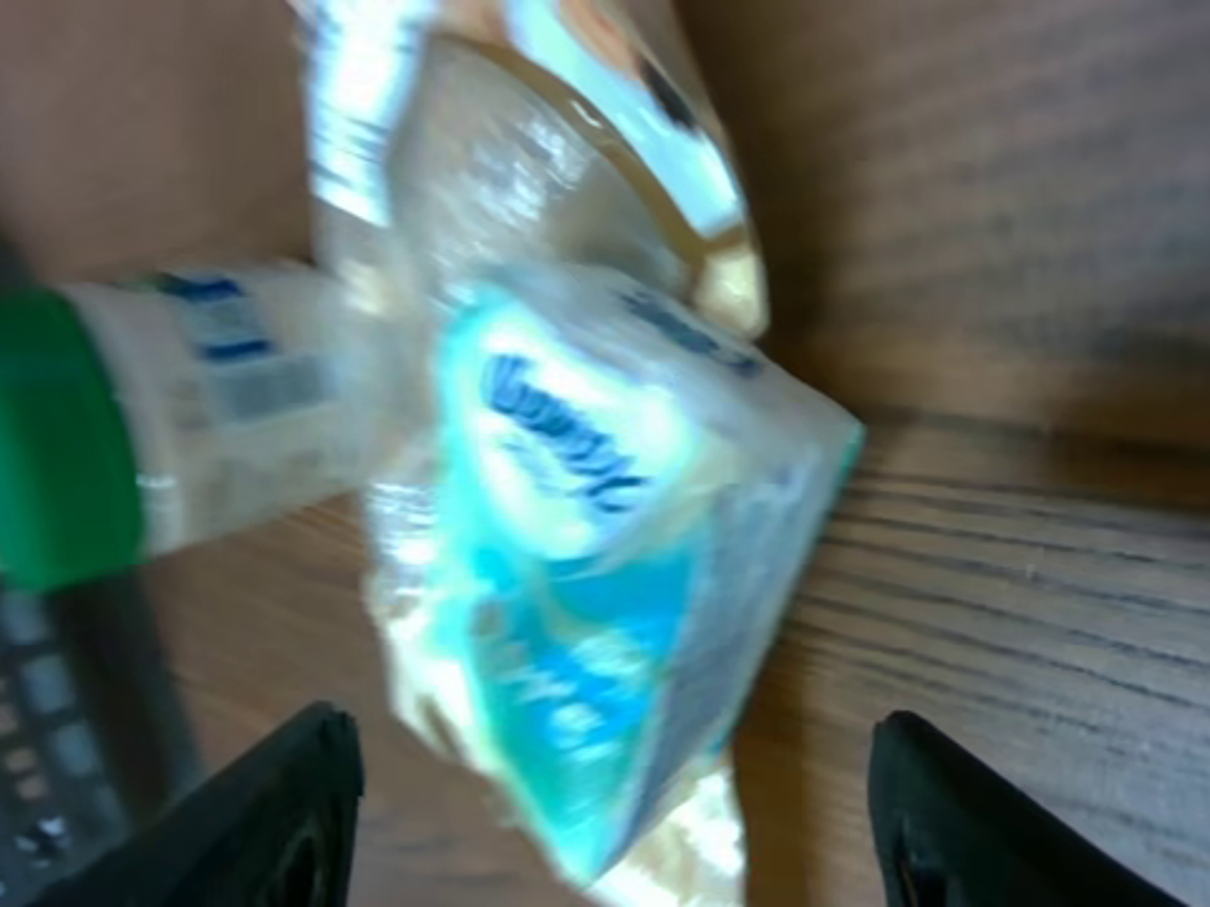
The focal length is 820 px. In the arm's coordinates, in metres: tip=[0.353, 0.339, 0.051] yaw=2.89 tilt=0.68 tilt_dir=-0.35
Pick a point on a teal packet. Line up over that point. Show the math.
Teal packet: at (593, 555)
Spot straight below the gripper: (685, 704)
Gap right in the image ≈ -0.010 m
Gap up in the image ≈ 0.020 m
Image right, in the arm's axes = (cos(yaw), sin(yaw)) = (cos(2.89), sin(2.89)) = (-0.969, 0.249)
Image up, in the arm's axes = (-sin(yaw), cos(yaw)) = (-0.249, -0.969)
Move = gap right × image right + gap up × image up = -0.010 × (-0.969, 0.249) + 0.020 × (-0.249, -0.969) = (0.005, -0.022) m
New position = tip + move = (0.353, 0.339) + (0.005, -0.022) = (0.358, 0.317) m
Distance to move = √(0.005² + (-0.022)²) = 0.023 m
Lined up before the move (within 0.02 m)? 0.023 ≥ 0.02, so no
